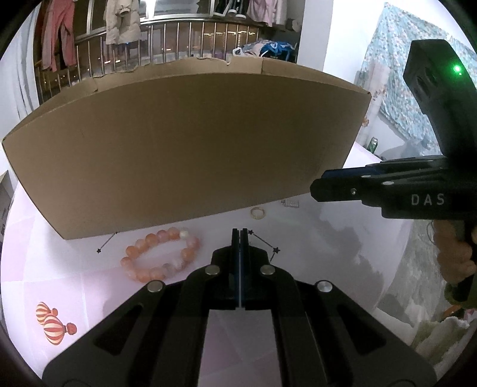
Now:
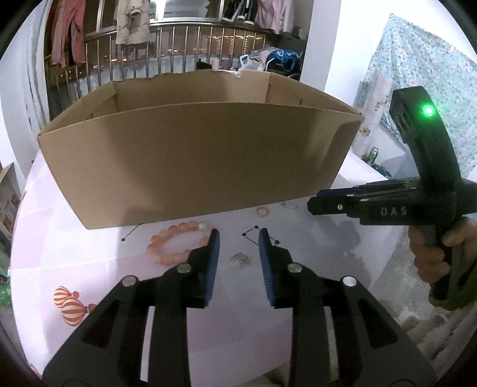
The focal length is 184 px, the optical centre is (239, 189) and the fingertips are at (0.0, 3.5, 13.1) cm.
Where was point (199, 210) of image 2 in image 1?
[184, 213]
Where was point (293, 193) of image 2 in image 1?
[294, 188]
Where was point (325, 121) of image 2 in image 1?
[329, 97]
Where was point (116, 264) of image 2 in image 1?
[92, 279]
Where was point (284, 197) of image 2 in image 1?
[284, 194]
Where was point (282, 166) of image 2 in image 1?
[279, 155]
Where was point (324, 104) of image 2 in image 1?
[325, 81]
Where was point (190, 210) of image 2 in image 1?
[174, 214]
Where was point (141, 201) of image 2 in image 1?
[117, 204]
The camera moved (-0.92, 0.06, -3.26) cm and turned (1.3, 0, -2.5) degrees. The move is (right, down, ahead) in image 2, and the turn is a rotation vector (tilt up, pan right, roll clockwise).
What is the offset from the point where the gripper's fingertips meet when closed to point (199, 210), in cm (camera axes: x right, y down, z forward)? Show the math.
In image 1: (184, 213)
Lens distortion: too large to triangulate
Depth by eye: about 17.2 cm
Right of the camera = (x - centre x) * depth / focal length = (199 - 239) * 17.2 / 184 = -3.7 cm
Down from the camera = (y - centre y) * depth / focal length = (210 - 189) * 17.2 / 184 = 2.0 cm
Offset = (right, down, depth) - fingertips = (-3.7, 2.0, 17.2) - (0.0, 3.5, 13.1) = (-3.7, -1.5, 4.1) cm
Is that point where the fingertips would close? no
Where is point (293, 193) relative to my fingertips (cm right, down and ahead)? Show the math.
In image 1: (294, 188)
Lens distortion: small
With the camera's turn undone = (294, 188) rotated by (-1.3, 0, 2.5) degrees = (294, 195)
Disparity in y = 195 - 193 = 2 px, too small to triangulate
Depth by eye: about 20.0 cm
Right of the camera: about 6.1 cm
Down from the camera: about 0.5 cm
Offset = (right, down, depth) - fingertips = (6.1, 0.5, 20.0) - (0.0, 3.5, 13.1) = (6.1, -3.0, 6.9) cm
Is that point where the fingertips would close? no
